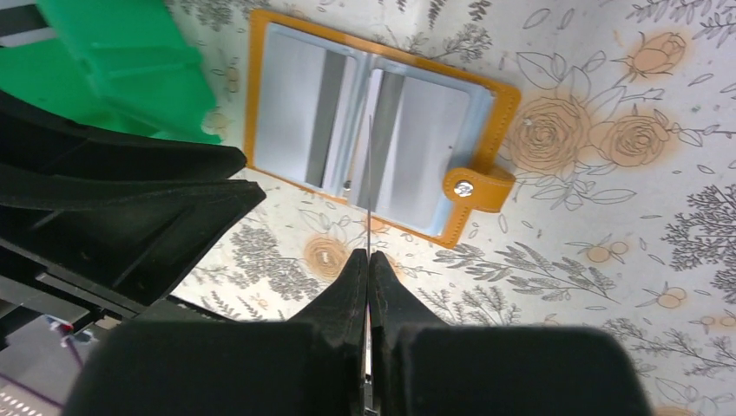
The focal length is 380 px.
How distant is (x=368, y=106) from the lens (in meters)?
0.211

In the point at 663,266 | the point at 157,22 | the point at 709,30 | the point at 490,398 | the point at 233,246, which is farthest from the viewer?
the point at 233,246

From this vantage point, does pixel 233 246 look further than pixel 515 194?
Yes

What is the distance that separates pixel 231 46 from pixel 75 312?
17.2 cm

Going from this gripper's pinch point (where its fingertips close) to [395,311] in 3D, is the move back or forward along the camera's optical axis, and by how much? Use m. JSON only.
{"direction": "back", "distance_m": 0.064}

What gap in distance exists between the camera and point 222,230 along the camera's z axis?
0.193 m

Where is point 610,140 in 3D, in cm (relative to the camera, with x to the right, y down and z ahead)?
(12.1, -3.6, 18.9)

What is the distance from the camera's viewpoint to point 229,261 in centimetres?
32.6

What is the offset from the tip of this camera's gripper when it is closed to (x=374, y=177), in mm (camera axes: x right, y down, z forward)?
(3, -40, 80)

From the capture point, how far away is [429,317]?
0.264 feet

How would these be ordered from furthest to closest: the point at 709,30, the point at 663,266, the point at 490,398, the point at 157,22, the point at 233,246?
the point at 233,246
the point at 157,22
the point at 663,266
the point at 709,30
the point at 490,398

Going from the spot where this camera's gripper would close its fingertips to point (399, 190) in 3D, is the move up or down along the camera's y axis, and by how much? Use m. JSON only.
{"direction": "up", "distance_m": 0.032}

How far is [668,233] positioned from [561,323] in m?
0.083

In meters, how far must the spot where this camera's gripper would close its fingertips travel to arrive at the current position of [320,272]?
0.153

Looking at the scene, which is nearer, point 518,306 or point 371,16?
point 371,16

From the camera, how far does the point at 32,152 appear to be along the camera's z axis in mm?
166

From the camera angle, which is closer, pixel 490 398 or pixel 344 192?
pixel 490 398

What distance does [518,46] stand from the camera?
0.185 meters

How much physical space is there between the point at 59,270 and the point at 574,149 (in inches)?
9.54

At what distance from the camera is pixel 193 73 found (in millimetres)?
243

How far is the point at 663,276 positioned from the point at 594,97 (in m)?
0.110

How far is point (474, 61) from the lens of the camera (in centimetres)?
19.5

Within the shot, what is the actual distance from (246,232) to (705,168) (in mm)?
294

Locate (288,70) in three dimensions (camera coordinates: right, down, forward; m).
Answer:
(-0.049, -0.084, 0.220)

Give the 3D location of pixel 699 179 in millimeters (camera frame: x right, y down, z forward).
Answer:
(162, -16, 183)

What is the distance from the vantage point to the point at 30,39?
0.675 ft

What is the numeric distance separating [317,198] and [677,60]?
210 mm
